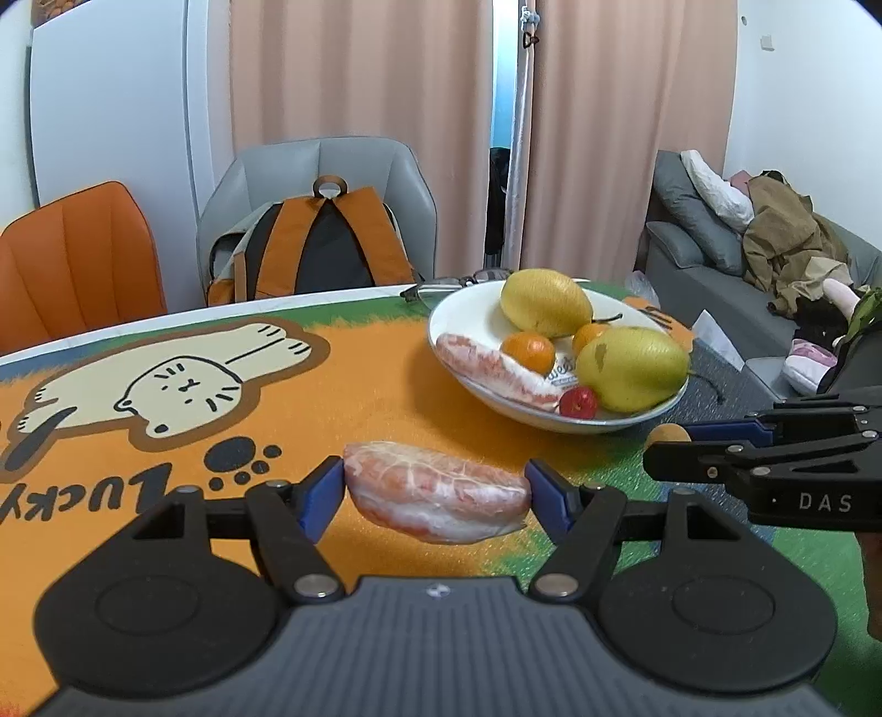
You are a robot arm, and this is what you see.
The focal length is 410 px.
[request] In a nearest-first ordering of the peeled pomelo wedge near x=436, y=497 and the cartoon cat near x=166, y=381 by distance from the camera, would placing the cartoon cat near x=166, y=381 first be wrong or correct?
[reply] wrong
[request] From the camera's perspective, is 'to the left of the grey chair near x=367, y=164' a wrong description of where the cartoon cat near x=166, y=381 is?
[reply] no
[request] Suppose the robot spins its wrist half a turn around the camera's viewing axis. Would the peeled pomelo wedge near x=436, y=497 then appear left or right of the cartoon cat near x=166, y=381?
[reply] left
